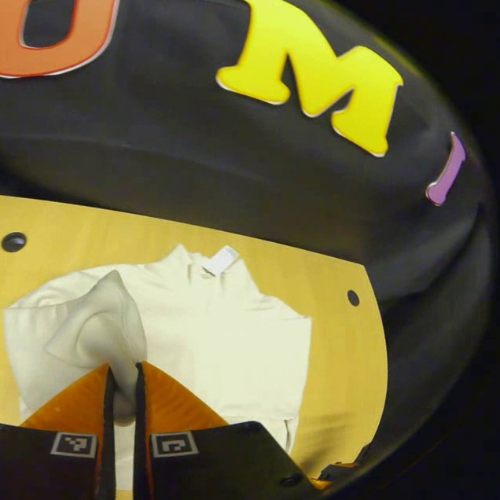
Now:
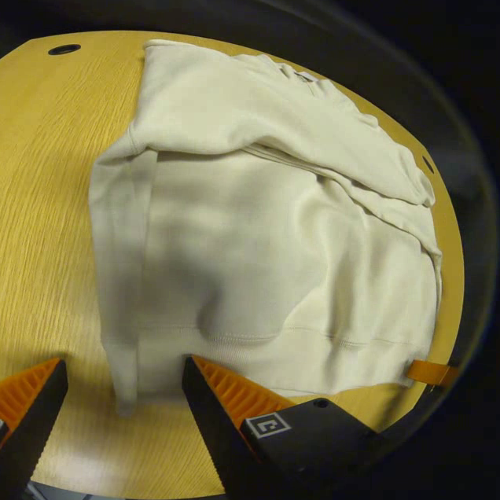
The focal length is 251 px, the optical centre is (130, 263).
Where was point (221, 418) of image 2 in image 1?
on the gripper
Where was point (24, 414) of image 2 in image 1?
on the gripper
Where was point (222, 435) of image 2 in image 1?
on the gripper
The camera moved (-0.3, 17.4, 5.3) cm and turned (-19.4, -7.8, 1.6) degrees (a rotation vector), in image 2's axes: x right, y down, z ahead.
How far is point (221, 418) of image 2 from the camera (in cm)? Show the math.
In image 1: it moves with the camera, so can't triangulate
Depth by eye: about 8.1 cm
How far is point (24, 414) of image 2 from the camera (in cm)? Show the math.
In image 1: it moves with the camera, so can't triangulate
Depth by eye: about 7.9 cm
